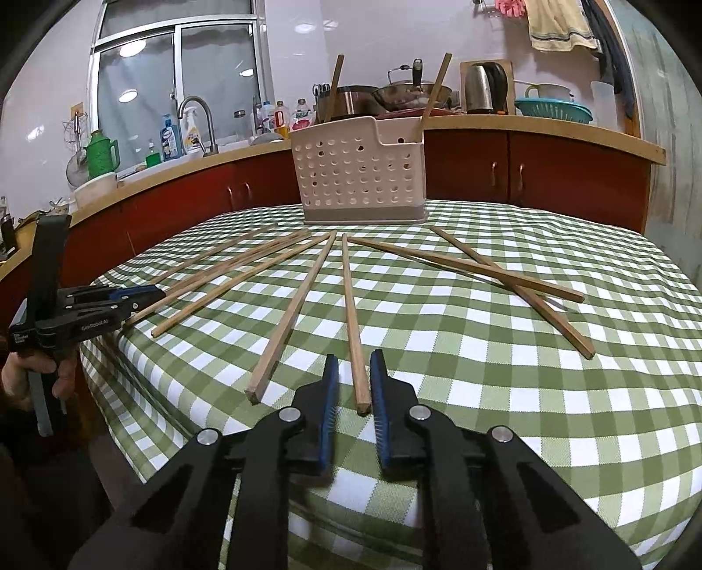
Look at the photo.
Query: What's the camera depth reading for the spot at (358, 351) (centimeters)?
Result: 13.4 cm
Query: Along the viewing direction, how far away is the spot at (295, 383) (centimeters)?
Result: 12.6 cm
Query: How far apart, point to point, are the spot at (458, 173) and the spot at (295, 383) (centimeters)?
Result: 69.5 cm
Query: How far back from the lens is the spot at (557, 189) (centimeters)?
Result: 44.7 cm
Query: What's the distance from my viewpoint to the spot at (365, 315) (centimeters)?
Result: 16.9 cm
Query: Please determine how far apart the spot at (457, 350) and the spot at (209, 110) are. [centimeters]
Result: 141.6 cm
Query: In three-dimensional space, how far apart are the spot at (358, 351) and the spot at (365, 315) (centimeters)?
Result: 3.9 cm
